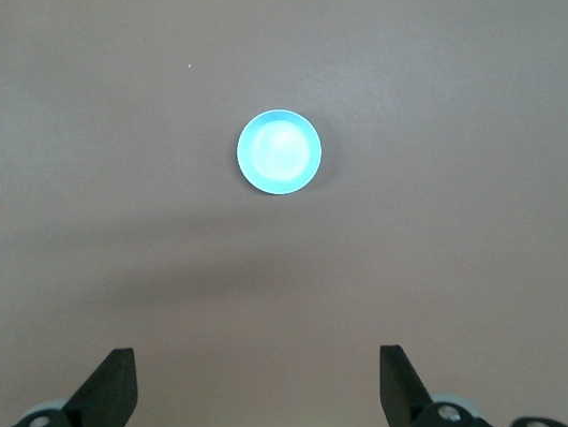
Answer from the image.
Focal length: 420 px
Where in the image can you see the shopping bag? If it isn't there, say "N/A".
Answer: N/A
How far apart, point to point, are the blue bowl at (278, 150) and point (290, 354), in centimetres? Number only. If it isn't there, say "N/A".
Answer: 33.4
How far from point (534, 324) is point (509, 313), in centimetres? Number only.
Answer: 4.6
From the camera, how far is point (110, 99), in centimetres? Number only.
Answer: 62.5
